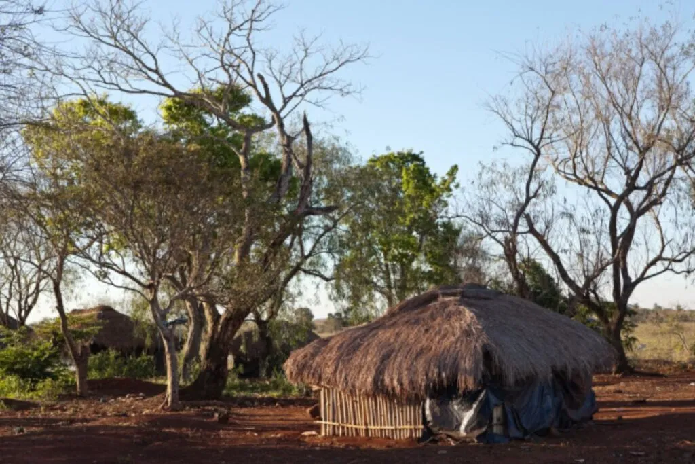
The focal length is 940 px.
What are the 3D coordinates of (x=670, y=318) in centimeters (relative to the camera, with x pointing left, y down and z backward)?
(-1134, 305, -3294)

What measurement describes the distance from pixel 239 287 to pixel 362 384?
4784 mm

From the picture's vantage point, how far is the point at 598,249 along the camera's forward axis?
85.3 ft

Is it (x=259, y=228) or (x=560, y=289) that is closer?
(x=259, y=228)

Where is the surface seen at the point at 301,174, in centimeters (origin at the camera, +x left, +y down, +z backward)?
(106, -131, -2147)

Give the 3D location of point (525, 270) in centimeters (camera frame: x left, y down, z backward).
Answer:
(-502, 109, -2642)

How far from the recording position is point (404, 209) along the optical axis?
86.1 feet

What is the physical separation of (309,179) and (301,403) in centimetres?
517

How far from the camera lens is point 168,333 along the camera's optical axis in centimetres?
1800

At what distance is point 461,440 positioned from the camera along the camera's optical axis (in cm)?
1405

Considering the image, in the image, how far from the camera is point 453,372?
13.5 m

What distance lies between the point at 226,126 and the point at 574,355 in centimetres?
1363

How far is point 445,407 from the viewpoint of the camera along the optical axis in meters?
14.2

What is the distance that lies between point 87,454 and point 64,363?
20158mm

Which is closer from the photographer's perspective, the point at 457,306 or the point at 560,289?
the point at 457,306

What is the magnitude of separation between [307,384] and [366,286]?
6.72m

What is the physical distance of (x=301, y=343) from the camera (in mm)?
30328

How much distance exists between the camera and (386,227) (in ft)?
80.9

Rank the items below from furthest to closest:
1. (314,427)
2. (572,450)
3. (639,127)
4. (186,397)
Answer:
1. (639,127)
2. (186,397)
3. (314,427)
4. (572,450)

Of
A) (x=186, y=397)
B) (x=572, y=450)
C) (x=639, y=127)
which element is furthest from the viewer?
(x=639, y=127)

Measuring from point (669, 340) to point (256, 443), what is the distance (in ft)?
91.6

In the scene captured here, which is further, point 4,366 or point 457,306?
point 4,366

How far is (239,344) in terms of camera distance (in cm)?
3158
